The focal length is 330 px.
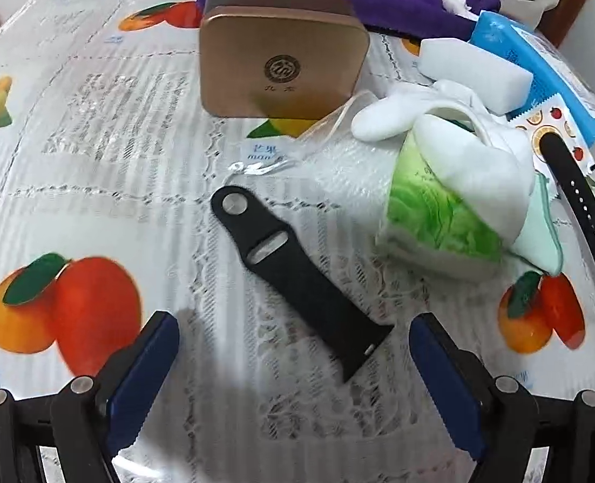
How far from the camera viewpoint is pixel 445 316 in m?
0.137

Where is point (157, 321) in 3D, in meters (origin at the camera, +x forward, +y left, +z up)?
(0.099, 0.045, -0.026)

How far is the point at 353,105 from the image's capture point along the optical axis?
0.168 meters

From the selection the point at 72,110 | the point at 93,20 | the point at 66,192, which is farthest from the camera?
the point at 93,20

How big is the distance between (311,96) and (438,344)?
0.444 feet

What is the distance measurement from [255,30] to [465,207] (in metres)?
0.118

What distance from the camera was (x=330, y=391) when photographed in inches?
4.45

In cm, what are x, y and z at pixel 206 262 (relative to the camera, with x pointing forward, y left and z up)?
(12.8, 3.6, -0.9)

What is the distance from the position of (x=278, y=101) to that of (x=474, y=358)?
0.489ft

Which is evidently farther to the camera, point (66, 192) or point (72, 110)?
point (72, 110)

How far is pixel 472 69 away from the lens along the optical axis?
0.183 m

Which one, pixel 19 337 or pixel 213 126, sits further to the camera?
pixel 213 126

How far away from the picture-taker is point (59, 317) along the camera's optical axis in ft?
0.349

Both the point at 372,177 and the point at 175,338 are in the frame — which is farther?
the point at 372,177

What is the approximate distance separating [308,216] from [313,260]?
2.1 cm

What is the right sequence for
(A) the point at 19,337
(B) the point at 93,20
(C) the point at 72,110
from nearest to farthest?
1. (A) the point at 19,337
2. (C) the point at 72,110
3. (B) the point at 93,20

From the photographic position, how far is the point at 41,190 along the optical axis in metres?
0.128

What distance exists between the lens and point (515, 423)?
0.054 metres

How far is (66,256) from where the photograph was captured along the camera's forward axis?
11.7cm

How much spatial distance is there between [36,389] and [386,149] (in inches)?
7.85

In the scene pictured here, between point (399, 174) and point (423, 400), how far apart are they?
9.5cm

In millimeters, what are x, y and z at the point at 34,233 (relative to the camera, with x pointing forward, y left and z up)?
(118, 121, 2)

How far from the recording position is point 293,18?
0.402ft
